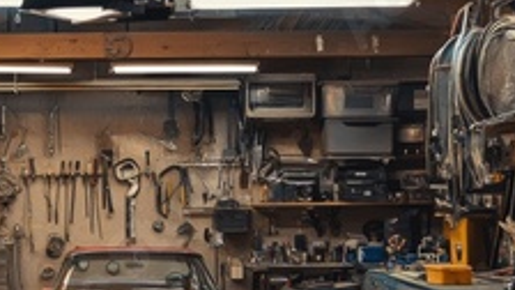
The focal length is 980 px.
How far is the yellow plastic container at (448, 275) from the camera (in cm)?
647.5
